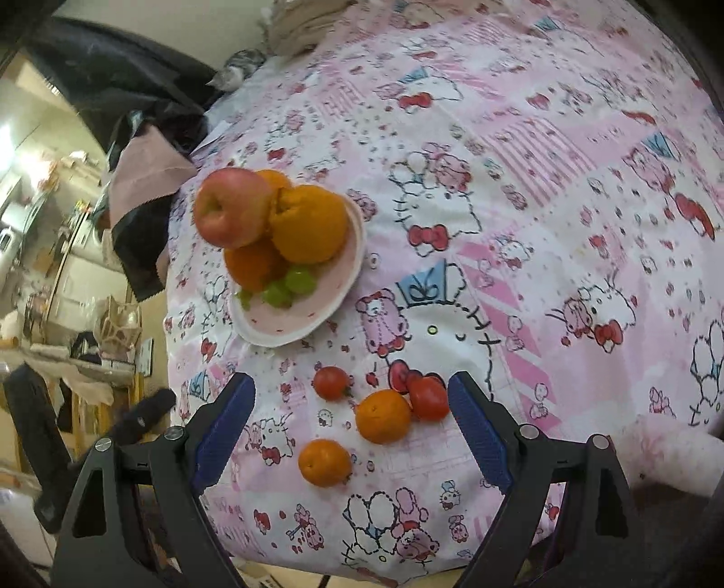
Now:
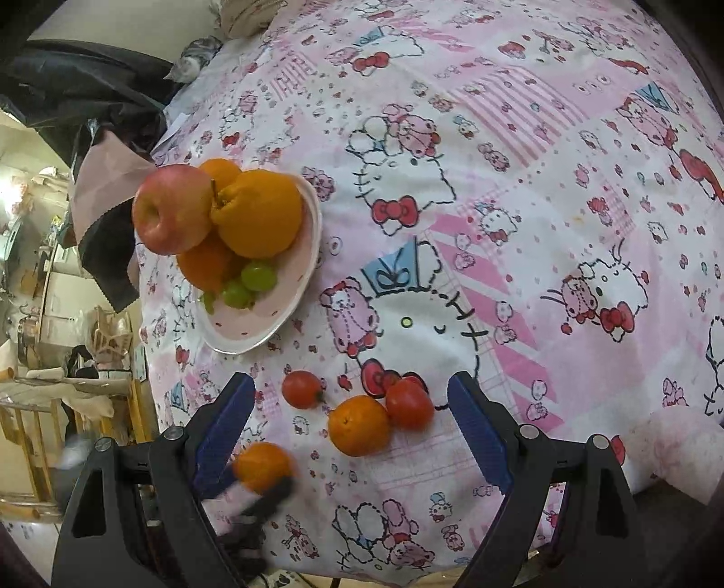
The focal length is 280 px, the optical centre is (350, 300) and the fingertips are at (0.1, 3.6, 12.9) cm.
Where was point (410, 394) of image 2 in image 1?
[431, 391]
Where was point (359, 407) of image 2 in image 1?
[384, 401]
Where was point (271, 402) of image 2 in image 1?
[298, 395]
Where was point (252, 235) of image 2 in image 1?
[301, 243]
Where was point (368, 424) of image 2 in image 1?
[391, 416]
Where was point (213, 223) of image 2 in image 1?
[269, 226]
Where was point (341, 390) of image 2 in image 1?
[368, 386]
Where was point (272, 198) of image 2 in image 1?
[325, 212]
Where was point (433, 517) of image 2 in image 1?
[442, 505]
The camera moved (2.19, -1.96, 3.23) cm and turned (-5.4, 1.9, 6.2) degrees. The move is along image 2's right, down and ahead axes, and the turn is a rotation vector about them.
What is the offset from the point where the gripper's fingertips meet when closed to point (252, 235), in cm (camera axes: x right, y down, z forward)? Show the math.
In image 1: (301, 243)
Lens distortion: too large to triangulate
Depth by eye ≈ 21.9 cm
Right of the camera ≈ -8.2 cm
Down from the camera ≈ -5.4 cm
From the fingertips = (right, down, depth) − fingertips = (-8.2, -5.4, 21.9) − (0.1, 3.6, 12.9) = (-8.3, -9.0, 9.0) cm
Between the fingers? no
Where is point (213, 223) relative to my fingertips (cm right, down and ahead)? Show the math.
In image 1: (269, 226)
Lens distortion: too large to triangulate
Depth by eye ≈ 20.2 cm
Right of the camera ≈ -11.2 cm
Down from the camera ≈ -6.3 cm
From the fingertips = (right, down, depth) − fingertips = (-11.2, -6.3, 20.2) − (0.1, 3.6, 12.9) = (-11.3, -9.9, 7.3) cm
Between the fingers? no
